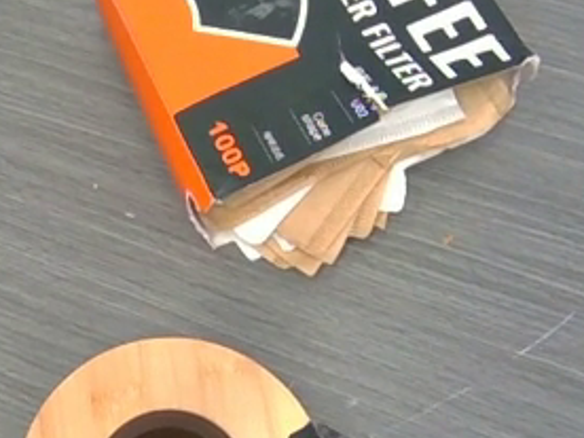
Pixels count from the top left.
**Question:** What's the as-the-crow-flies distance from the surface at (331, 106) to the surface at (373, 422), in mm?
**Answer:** 127

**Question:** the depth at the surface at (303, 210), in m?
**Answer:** 0.395

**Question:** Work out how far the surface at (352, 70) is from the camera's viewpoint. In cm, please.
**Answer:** 37.9

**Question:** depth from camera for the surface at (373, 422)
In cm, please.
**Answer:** 38.5

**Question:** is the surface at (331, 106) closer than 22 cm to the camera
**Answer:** No

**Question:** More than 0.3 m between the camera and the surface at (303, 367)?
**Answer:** Yes

